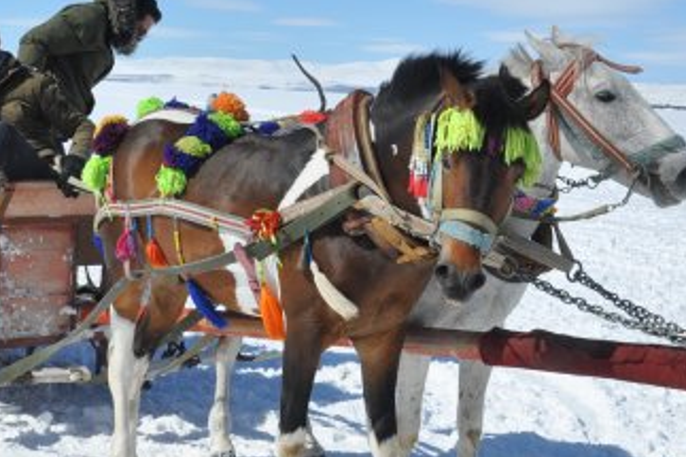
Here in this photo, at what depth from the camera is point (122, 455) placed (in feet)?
19.5

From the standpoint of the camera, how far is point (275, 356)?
30.6 feet

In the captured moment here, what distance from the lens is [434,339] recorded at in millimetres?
5214

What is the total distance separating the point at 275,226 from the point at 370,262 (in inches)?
16.4

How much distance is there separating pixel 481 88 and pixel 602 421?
386 centimetres

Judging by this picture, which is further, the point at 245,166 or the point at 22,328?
the point at 22,328

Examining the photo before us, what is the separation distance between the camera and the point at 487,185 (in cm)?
443

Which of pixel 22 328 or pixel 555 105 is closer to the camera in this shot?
pixel 555 105

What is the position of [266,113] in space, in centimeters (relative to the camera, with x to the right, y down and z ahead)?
(-280, -420, 4345)

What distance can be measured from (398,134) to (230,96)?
1.48m

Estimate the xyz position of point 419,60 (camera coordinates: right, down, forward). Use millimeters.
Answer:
(315, -695, 4954)

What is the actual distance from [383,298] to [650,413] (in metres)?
3.66

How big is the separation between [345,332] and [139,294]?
5.04ft

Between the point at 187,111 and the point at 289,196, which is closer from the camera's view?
the point at 289,196

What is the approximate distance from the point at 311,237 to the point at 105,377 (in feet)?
9.16

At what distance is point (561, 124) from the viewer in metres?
5.55

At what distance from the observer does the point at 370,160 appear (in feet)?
15.9

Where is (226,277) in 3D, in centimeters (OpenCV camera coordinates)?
(-55, 23, 557)

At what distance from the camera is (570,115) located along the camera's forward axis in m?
5.51

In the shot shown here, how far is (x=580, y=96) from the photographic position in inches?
218

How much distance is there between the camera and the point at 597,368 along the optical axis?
4.82m
